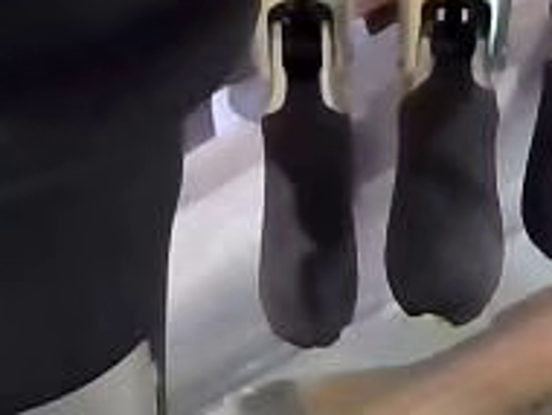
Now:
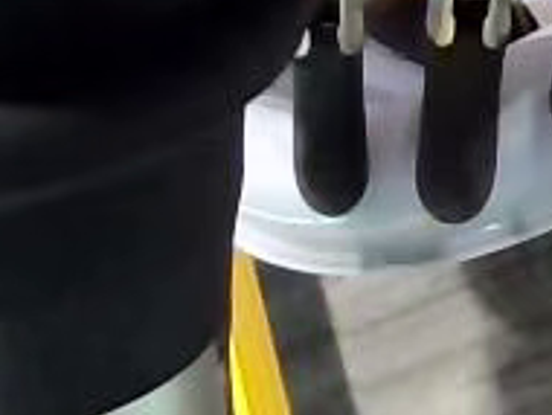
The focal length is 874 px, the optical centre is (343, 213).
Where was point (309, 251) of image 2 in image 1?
out of view
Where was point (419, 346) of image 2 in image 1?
out of view
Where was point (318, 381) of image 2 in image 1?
out of view
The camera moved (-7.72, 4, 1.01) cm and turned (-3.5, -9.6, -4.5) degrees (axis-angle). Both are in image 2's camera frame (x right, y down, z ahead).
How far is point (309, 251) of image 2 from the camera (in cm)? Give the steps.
Same point in image 1: out of view, so can't triangulate
Depth by eye ≈ 16.5 cm
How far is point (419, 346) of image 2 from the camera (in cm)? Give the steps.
Same point in image 1: out of view, so can't triangulate
Depth by eye ≈ 67.2 cm
